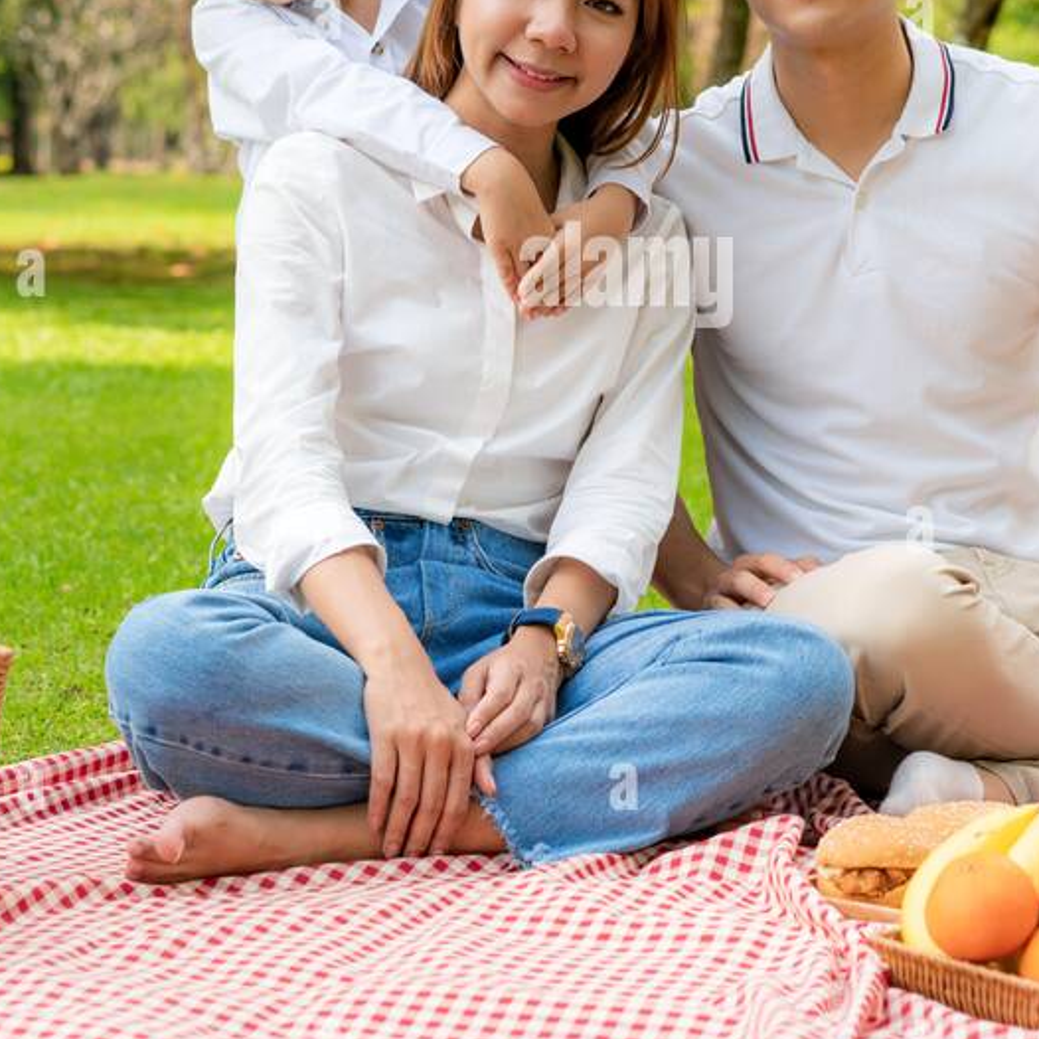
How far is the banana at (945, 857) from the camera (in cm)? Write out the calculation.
Edges: (999, 806), (911, 948)
Real size ≈ 20.1 cm
Apparent size = √((999 - 911)² + (948 - 806)²) = 167 px
Focal length ≈ 2750 px
Depth = focal length × real size / apparent size = 2750 × 20.1 / 167 = 331.0 cm
